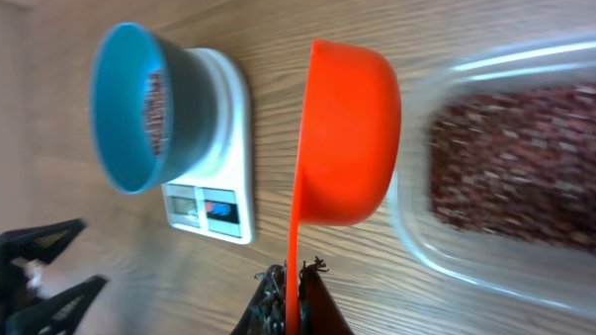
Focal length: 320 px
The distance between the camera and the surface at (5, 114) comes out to 33.0 inches.
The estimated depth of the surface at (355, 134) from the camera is 3.8 inches.
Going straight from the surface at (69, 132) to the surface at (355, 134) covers 31.4 inches.
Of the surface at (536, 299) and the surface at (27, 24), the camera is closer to the surface at (536, 299).
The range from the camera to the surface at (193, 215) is 15.9 inches.
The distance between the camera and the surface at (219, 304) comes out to 16.2 inches.
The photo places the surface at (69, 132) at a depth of 27.5 inches.
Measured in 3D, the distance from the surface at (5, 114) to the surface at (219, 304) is 33.7 inches.
